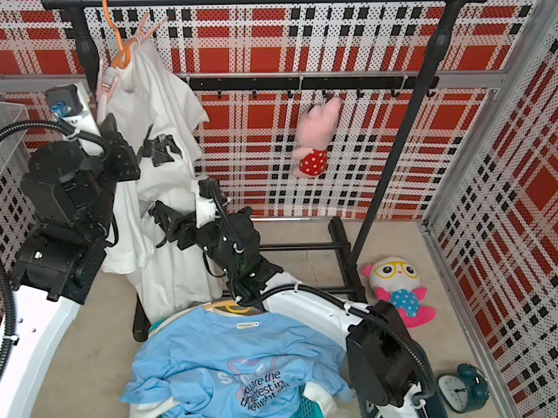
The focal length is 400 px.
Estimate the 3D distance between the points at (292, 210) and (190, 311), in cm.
55.5
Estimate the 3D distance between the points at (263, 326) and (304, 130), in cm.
46.8
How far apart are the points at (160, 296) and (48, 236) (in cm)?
48.5
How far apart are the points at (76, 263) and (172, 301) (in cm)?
51.6
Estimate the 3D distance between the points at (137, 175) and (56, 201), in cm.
16.6
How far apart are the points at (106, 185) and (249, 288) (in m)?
0.30
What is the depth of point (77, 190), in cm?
42.4
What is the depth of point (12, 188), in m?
1.06
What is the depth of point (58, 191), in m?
0.41
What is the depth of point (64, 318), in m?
0.45
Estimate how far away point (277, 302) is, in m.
0.65
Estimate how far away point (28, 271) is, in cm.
44.1
